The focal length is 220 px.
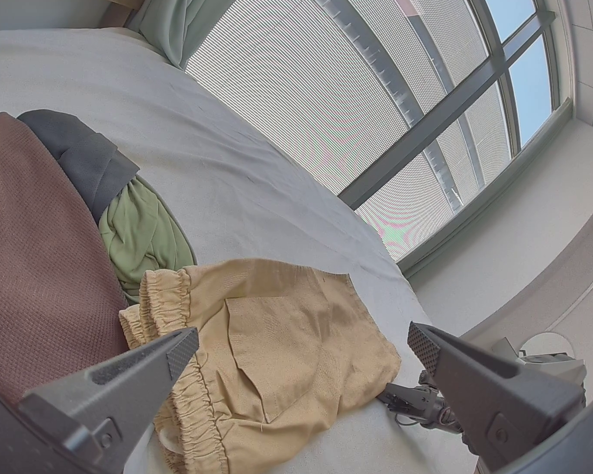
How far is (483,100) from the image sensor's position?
3.823 ft

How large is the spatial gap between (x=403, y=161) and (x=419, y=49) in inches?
28.41

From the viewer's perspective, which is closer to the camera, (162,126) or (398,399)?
(398,399)

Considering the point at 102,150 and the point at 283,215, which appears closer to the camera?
the point at 102,150

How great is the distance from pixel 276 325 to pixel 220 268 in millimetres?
113

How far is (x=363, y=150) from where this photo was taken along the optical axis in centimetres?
138.2

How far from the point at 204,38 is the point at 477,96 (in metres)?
1.70

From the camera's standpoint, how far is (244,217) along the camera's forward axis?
41.6cm

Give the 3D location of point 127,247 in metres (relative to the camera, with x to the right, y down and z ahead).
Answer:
(-0.154, 0.012, 0.177)

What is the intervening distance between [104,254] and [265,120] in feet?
3.68

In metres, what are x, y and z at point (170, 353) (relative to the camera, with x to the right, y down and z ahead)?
(-0.044, 0.042, 0.069)

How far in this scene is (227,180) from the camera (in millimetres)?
452

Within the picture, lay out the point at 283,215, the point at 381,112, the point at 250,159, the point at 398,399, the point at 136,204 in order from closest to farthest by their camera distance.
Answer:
the point at 136,204, the point at 398,399, the point at 283,215, the point at 250,159, the point at 381,112

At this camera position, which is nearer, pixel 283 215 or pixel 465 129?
pixel 283 215

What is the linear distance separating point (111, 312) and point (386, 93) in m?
1.51

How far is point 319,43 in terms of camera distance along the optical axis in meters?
0.86

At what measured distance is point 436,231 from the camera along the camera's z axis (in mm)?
1884

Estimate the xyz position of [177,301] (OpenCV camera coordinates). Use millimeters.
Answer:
(-87, 49, 152)

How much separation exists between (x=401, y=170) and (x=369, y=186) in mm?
261

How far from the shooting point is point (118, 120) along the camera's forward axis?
281mm

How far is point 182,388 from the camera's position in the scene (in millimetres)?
127

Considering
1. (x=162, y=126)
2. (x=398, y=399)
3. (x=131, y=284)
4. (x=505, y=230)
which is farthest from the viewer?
(x=505, y=230)

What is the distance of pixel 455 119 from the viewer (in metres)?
1.19
